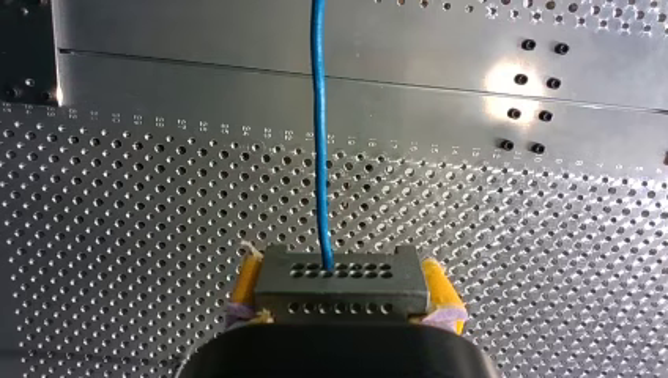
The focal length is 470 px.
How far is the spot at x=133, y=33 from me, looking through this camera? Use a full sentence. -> The range from the camera to the spot at x=133, y=33 is 0.418 meters.
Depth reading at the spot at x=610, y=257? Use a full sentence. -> The distance from the camera to the spot at x=610, y=257 comes out to 0.488 meters.
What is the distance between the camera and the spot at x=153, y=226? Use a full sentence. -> From the viewpoint of this photo, the spot at x=153, y=226 is 0.474 meters away.
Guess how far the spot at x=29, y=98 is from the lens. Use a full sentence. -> The camera depth at the spot at x=29, y=98 is 0.430 meters.
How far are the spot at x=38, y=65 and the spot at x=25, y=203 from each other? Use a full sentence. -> As the crow flies, the spot at x=38, y=65 to the spot at x=25, y=203 is 0.137 meters.
